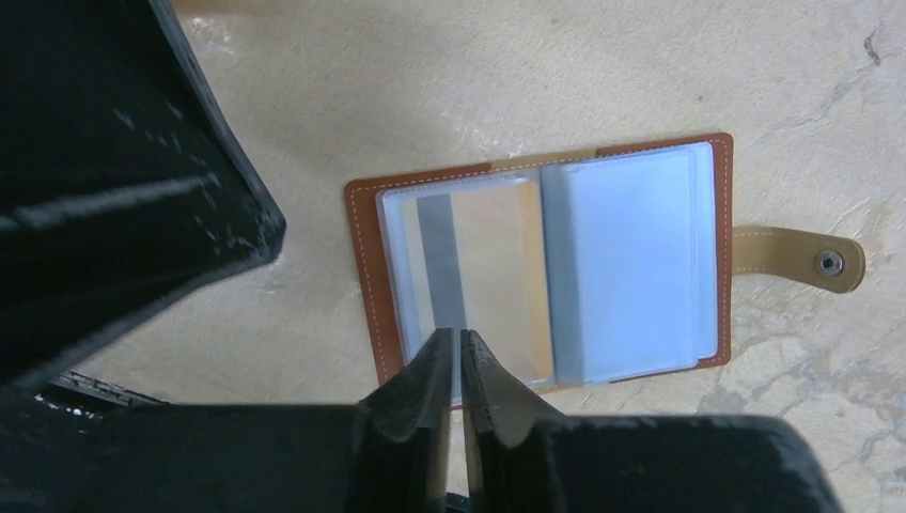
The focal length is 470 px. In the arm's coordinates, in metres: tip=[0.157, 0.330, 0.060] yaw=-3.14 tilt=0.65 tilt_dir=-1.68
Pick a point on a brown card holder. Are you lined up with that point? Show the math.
Brown card holder: at (816, 259)
Going straight down, the gripper lands at: (448, 311)
Error right in the picture ≈ 0.144 m
Error up in the picture ≈ 0.023 m
Picture right, in the arm's axes = (cos(yaw), sin(yaw)) = (cos(-3.14), sin(-3.14)) = (-1.000, -0.002)
Picture up, in the arm's axes = (-sin(yaw), cos(yaw)) = (0.002, -1.000)
Move = error right · picture right + error up · picture up = 0.144 · (-1.000, -0.002) + 0.023 · (0.002, -1.000) = (-0.144, -0.023) m
New position = tip + move = (0.157, 0.330) + (-0.144, -0.023) = (0.013, 0.307) m
Distance to move = √((-0.144)² + (-0.023)²) = 0.146 m
Lined up (within 0.02 m)? 0.146 ≥ 0.02, so no
